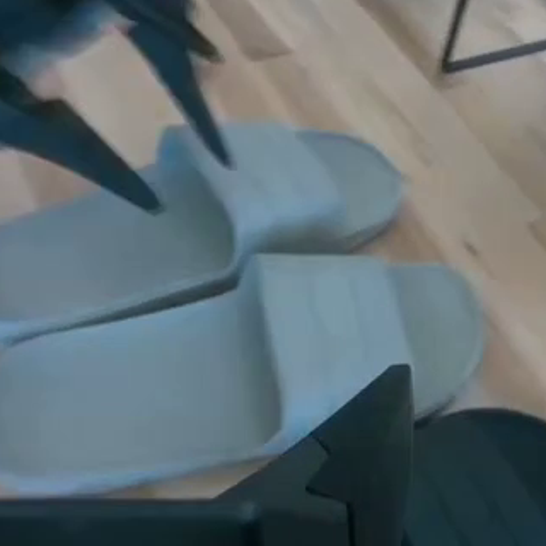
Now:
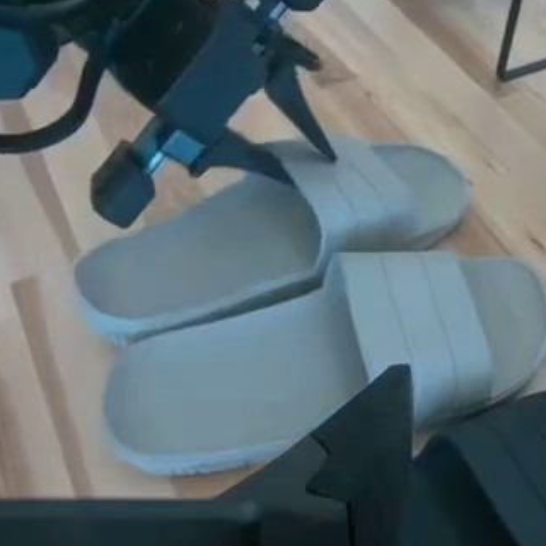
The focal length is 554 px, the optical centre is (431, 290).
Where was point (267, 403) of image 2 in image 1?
[167, 417]
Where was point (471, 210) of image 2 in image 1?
[404, 211]
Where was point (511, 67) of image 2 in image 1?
[456, 58]
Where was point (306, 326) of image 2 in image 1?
[215, 333]
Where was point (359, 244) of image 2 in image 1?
[279, 244]
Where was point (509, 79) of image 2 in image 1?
[453, 71]
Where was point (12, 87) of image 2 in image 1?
moved
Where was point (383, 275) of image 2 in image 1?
[304, 282]
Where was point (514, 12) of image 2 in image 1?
[462, 0]
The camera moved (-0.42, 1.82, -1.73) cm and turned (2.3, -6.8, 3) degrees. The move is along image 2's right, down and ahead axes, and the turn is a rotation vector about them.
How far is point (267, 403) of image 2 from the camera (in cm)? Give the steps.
Same point in image 1: (167, 417)
Lens distortion: small
Without the rotation = (167, 417) rotated by (-2.3, 6.8, -3) degrees = (249, 446)
Shift in y = 446 − 403 = 43 px
Pixels from centre = 446 − 290 = 156 px
Depth = (focal length × move down − pixels from centre × move ahead) / shift = (554 × 1.82 − 156 × (-1.73)) / 43 = (1008.28 − (-269.88)) / 43 = 1278.16 / 43 = 29.7 cm
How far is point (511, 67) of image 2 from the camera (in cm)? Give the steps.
Same point in image 1: (456, 58)
Lens distortion: small
Without the rotation = (456, 58) rotated by (-2.3, 6.8, -3) degrees = (510, 79)
Shift in y = 79 − 67 = 12 px
Pixels from centre = 79 − 290 = -211 px
Depth = (focal length × move down − pixels from centre × move ahead) / shift = (554 × 1.82 − (-211) × (-1.73)) / 12 = (1008.28 − 365.03) / 12 = 643.25 / 12 = 53.6 cm
